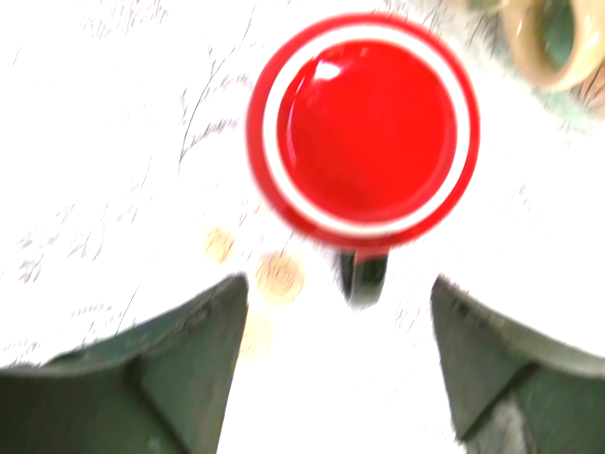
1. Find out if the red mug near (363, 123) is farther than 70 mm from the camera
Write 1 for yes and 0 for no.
1
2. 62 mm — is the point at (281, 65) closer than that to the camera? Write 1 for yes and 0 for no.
0
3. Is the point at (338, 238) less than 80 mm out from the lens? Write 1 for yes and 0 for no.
0
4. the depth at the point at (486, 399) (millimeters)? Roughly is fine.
88
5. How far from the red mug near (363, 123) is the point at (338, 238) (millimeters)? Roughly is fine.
40
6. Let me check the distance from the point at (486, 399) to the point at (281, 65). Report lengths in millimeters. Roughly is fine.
113
